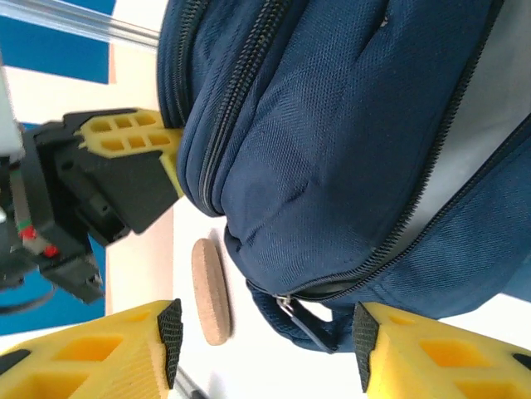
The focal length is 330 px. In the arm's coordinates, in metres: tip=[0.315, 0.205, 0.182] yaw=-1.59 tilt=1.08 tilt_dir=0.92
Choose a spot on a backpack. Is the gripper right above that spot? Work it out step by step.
Backpack: at (332, 150)
Going straight down, the gripper lands at: (463, 282)
Error right in the picture ≈ -0.002 m
Error up in the picture ≈ 0.053 m
Picture right, in the arm's axes = (cos(yaw), sin(yaw)) = (cos(-1.59), sin(-1.59)) = (-0.019, -1.000)
Picture up, in the arm's axes = (-sin(yaw), cos(yaw)) = (1.000, -0.019)
Move = error right * picture right + error up * picture up = -0.002 * (-0.019, -1.000) + 0.053 * (1.000, -0.019) = (0.053, 0.001) m
New position = tip + move = (0.315, 0.205) + (0.053, 0.001) = (0.368, 0.206) m
Distance to move = sqrt(0.053^2 + 0.001^2) = 0.053 m
Lined up (within 0.02 m)? 0.053 >= 0.02, so no
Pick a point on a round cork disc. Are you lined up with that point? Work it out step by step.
Round cork disc: at (209, 291)
Going straight down, the gripper lands at: (463, 282)
Error right in the picture ≈ -0.367 m
Error up in the picture ≈ -0.066 m
Picture right, in the arm's axes = (cos(yaw), sin(yaw)) = (cos(-1.59), sin(-1.59)) = (-0.019, -1.000)
Picture up, in the arm's axes = (-sin(yaw), cos(yaw)) = (1.000, -0.019)
Move = error right * picture right + error up * picture up = -0.367 * (-0.019, -1.000) + (-0.066) * (1.000, -0.019) = (-0.059, 0.368) m
New position = tip + move = (0.315, 0.205) + (-0.059, 0.368) = (0.256, 0.573) m
Distance to move = sqrt((-0.059)^2 + 0.368^2) = 0.373 m
Lined up (within 0.02 m)? 0.373 >= 0.02, so no
